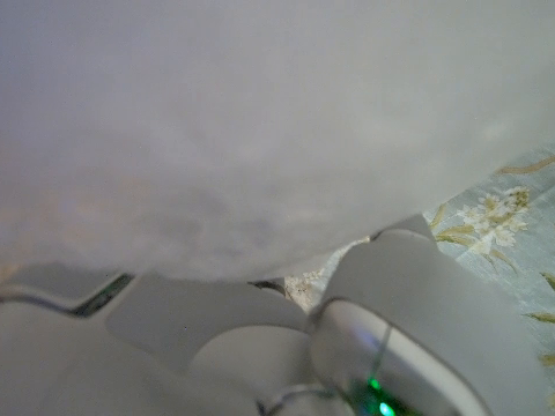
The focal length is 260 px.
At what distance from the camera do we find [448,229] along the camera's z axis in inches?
17.05

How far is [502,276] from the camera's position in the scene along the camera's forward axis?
399 millimetres

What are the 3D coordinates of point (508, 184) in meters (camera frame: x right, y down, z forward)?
(0.330, -0.031, 0.418)

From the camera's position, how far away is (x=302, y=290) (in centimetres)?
47.6

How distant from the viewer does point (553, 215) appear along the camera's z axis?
1.315ft

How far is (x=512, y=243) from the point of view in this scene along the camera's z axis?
40.7cm

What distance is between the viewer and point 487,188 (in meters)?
0.425

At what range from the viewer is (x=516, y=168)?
0.416 meters

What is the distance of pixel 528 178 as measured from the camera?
0.412m

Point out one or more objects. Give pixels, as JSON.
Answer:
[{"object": "roll", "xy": [219, 127]}]
